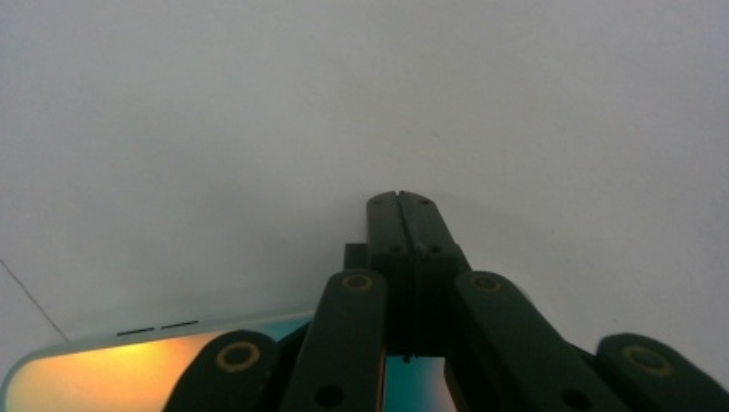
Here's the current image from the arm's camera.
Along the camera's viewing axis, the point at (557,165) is 0.11 meters out.
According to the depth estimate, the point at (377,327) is 0.06 meters from the camera.
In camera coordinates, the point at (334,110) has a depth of 0.12 meters.
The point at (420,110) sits 0.12 meters from the camera.
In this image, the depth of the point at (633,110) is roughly 0.11 meters.
